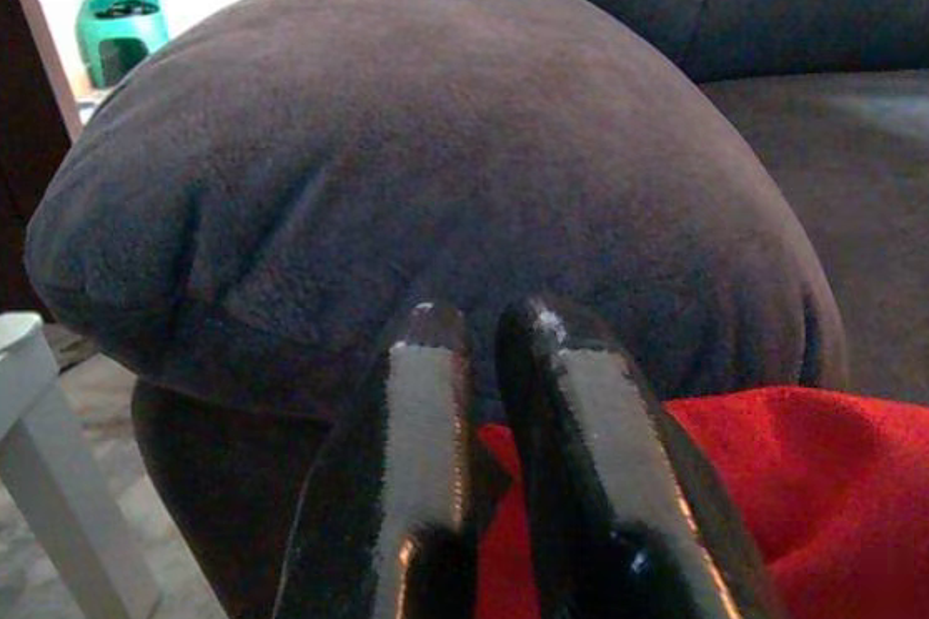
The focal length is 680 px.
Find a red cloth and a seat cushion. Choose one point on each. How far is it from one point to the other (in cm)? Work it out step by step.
Red cloth: pixel (846, 485), depth ≈ 9.8 cm
Seat cushion: pixel (395, 132), depth ≈ 17.1 cm
Offset across the image ≈ 9.8 cm
Depth offset = 17.1 − 9.8 = 7.3 cm
Distance = √(offset across the image² + depth offset²) = √(9.8² + 7.3²) = 12.2 cm
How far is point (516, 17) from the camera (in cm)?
22.4
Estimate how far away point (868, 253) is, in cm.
32.5
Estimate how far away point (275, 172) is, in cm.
16.8
